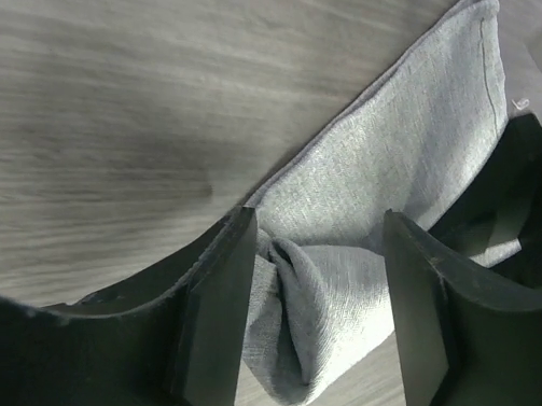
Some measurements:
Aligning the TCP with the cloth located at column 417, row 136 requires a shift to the right.
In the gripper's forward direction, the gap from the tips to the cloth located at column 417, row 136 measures 8.2 cm.
